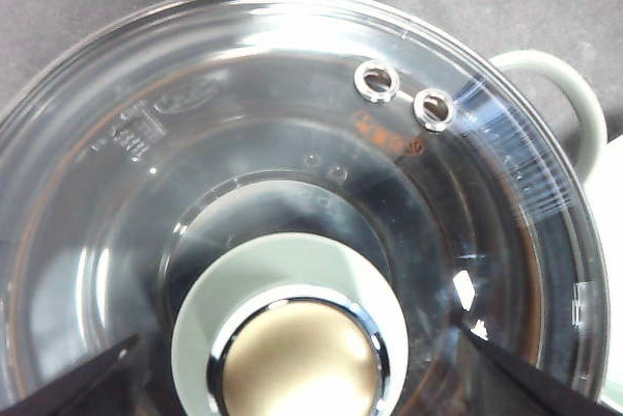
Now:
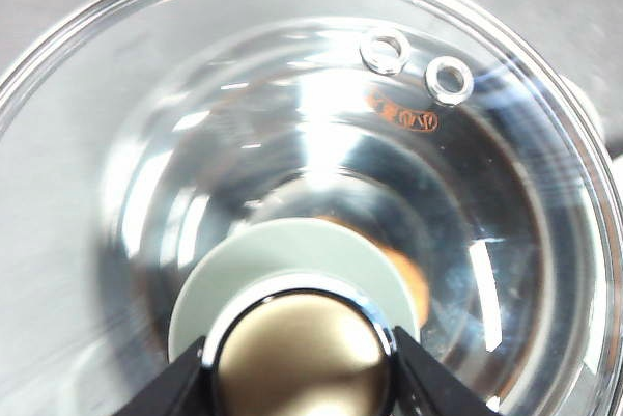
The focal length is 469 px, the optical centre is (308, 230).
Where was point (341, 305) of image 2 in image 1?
moved
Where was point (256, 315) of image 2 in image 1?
moved
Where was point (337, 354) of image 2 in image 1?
moved
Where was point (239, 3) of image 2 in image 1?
out of view
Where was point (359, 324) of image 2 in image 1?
moved
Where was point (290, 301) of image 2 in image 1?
moved
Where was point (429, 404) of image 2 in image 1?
on the gripper
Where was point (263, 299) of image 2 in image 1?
moved
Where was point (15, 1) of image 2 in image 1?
out of view
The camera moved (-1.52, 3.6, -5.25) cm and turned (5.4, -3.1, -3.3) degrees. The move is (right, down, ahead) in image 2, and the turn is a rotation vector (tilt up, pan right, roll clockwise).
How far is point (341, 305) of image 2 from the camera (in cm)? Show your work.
In image 1: it moved, so can't triangulate
Depth ~ 9.6 cm
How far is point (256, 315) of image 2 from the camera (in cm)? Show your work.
In image 1: it moved, so can't triangulate
Depth ~ 9.6 cm
